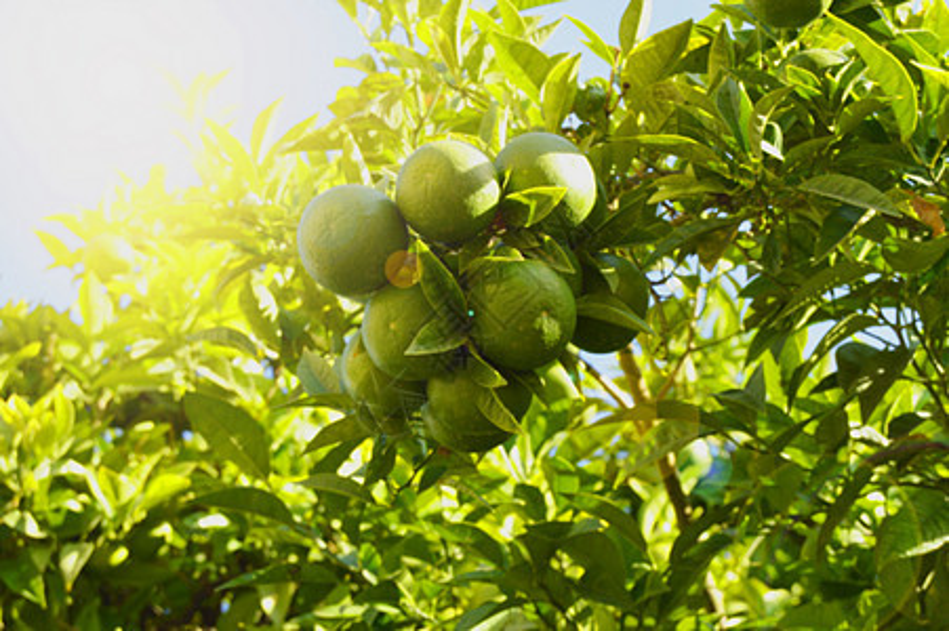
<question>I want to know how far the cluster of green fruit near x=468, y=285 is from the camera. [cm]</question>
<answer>Looks like 75 cm.</answer>
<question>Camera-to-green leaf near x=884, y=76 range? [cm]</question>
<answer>It's 80 cm away.</answer>
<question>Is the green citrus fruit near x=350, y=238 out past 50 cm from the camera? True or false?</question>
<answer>true</answer>
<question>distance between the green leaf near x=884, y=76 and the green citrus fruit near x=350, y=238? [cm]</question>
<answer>Somewhere around 34 cm.</answer>
